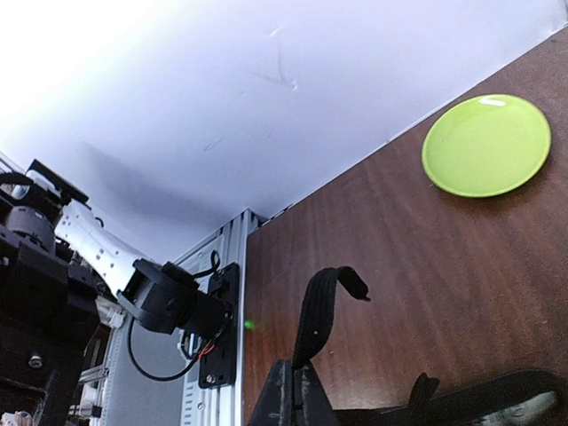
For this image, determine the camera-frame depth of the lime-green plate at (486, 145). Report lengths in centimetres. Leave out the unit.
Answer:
27.9
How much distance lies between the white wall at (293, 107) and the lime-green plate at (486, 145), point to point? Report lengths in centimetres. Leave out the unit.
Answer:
27.5
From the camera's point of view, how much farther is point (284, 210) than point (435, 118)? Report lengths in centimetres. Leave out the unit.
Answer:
15.7
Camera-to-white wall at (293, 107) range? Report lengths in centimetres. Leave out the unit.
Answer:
43.3
